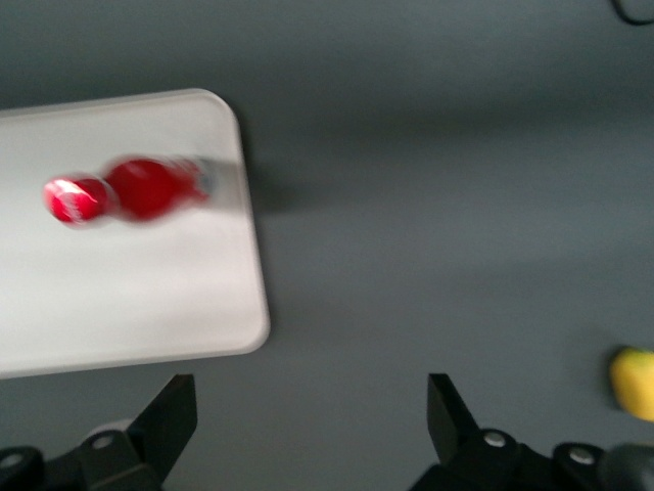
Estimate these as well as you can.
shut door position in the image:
no shut door in view
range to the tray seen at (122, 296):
41 cm
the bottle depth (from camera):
26 cm
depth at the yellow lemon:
40 cm
